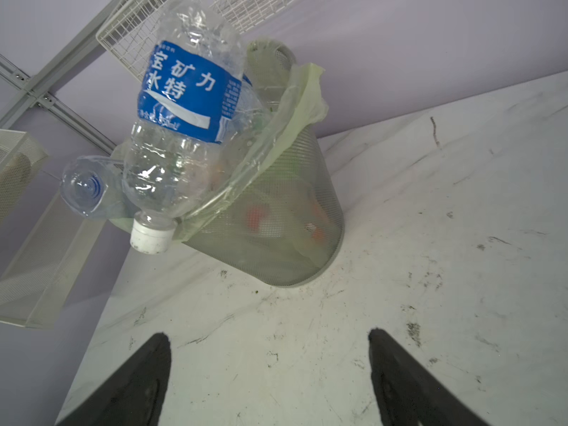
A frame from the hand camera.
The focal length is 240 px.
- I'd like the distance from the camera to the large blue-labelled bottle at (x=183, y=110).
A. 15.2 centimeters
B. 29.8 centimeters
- A. 15.2 centimeters
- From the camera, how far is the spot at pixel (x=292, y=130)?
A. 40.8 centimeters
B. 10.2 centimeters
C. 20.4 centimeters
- C. 20.4 centimeters
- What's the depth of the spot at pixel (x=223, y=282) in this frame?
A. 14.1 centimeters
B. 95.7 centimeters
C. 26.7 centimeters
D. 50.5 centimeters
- D. 50.5 centimeters
